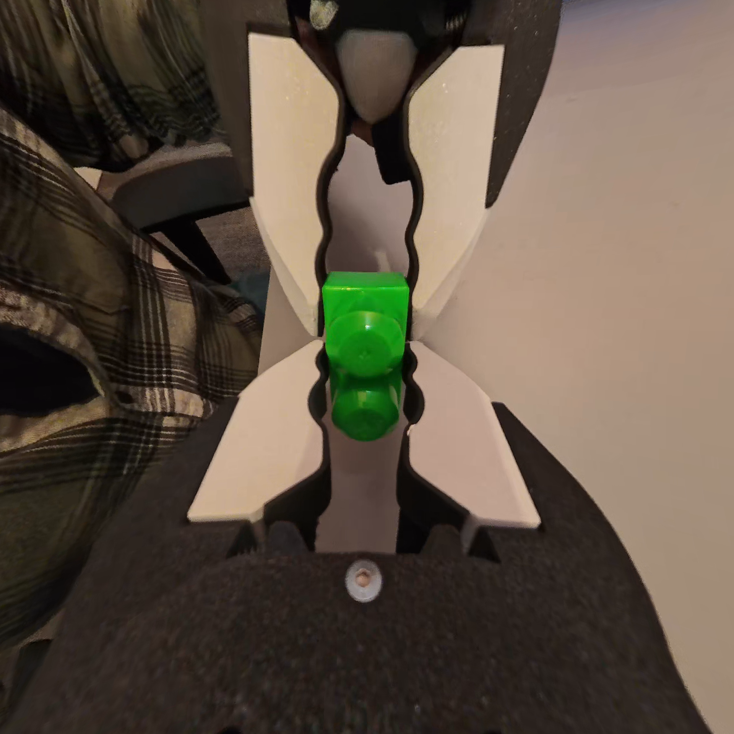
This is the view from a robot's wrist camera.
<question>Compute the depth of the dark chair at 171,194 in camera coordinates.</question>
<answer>Around 418mm.</answer>
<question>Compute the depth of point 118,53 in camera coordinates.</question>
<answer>Around 207mm.</answer>
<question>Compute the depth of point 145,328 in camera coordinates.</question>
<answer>Around 258mm.</answer>
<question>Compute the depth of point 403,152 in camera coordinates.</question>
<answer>Around 100mm.</answer>
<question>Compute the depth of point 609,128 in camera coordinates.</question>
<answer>Around 254mm.</answer>
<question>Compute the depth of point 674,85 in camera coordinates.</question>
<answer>Around 251mm.</answer>
